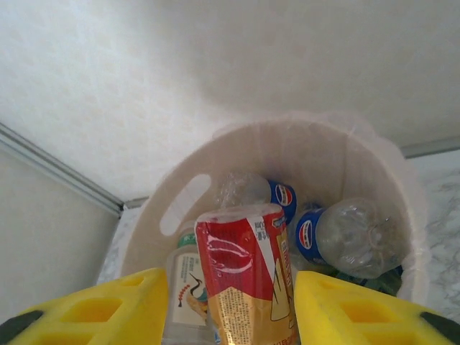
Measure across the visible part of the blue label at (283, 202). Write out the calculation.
Real size: about 4.8 cm
Edges: (281, 183), (286, 224)
Size in pixels = sqrt((286 - 281)^2 + (224 - 183)^2) = 41 px
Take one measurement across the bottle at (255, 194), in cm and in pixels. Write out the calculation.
Real size: about 9.4 cm
Edges: (220, 186), (296, 205)
Size in pixels = sqrt((296 - 220)^2 + (205 - 186)^2) = 78 px
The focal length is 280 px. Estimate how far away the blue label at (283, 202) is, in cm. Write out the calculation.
Distance = focal length * real size / size in pixels = 280 * 4.8 / 41 = 32.8 cm
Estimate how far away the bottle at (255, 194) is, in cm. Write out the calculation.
Distance = focal length * real size / size in pixels = 280 * 9.4 / 78 = 33.7 cm
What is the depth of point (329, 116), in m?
0.253
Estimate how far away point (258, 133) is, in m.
0.306
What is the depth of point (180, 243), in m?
0.314
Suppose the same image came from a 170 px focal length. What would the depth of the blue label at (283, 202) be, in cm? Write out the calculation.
Distance = focal length * real size / size in pixels = 170 * 4.8 / 41 = 19.9 cm
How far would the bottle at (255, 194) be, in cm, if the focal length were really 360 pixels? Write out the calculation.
Distance = focal length * real size / size in pixels = 360 * 9.4 / 78 = 43.4 cm
